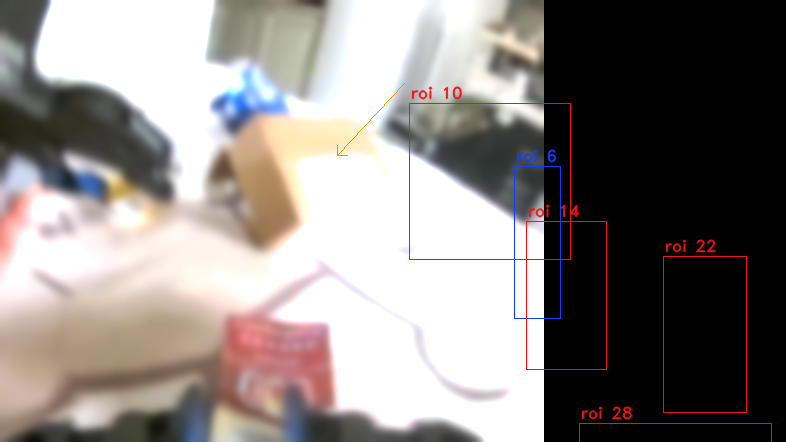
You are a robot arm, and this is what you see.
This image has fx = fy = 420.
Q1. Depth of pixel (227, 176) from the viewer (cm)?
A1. 35.0 centimetres

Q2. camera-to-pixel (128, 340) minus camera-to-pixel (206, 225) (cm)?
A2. -11.0 centimetres

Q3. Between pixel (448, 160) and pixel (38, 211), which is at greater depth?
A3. Pixel (448, 160)

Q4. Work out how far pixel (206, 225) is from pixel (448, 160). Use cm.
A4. 201.3 centimetres

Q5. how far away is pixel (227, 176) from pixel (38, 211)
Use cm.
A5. 15.7 centimetres

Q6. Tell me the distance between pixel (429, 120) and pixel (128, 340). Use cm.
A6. 248.7 centimetres

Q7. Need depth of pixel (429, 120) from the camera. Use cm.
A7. 237.4 centimetres

